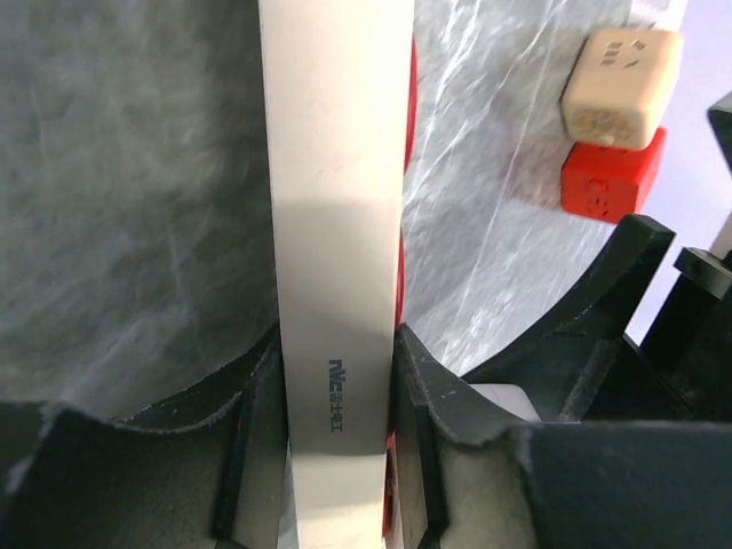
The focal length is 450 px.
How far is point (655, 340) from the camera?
0.183m

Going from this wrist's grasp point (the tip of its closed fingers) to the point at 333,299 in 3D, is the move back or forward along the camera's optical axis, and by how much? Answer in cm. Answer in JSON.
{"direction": "back", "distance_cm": 4.7}

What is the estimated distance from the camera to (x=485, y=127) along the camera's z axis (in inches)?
9.22

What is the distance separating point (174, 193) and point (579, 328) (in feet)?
0.521

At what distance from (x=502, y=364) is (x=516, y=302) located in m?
0.215

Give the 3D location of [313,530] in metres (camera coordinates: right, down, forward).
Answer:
(-0.017, 0.085, 0.150)

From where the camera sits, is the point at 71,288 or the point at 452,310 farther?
the point at 452,310

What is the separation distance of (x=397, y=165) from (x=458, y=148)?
142 millimetres

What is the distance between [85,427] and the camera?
0.130 ft

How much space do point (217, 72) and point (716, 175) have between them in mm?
657

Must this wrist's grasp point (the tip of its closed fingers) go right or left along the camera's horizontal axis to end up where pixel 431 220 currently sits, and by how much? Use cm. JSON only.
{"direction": "right", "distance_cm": 3.9}

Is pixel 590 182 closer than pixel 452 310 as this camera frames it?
No

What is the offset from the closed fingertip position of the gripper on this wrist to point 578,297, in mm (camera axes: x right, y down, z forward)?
(94, -9, 35)

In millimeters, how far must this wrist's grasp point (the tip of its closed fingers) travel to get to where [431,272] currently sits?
103

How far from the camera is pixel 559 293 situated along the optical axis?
52.1 centimetres

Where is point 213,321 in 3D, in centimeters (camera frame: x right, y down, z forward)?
(-4.6, 1.4, 13.7)

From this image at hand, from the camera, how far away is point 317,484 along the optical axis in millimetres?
137

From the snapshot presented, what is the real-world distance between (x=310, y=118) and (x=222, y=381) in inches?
2.17

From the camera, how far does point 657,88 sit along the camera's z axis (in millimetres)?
280

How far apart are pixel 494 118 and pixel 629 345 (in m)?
0.132

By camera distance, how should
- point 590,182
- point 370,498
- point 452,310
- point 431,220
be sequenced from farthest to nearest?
point 590,182
point 452,310
point 431,220
point 370,498

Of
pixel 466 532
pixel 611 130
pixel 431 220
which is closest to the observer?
pixel 466 532

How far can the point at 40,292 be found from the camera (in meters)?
0.096

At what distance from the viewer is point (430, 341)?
271mm

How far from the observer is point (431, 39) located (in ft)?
0.572

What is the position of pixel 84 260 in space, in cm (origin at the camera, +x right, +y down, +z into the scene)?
(-6.4, -0.4, 10.1)
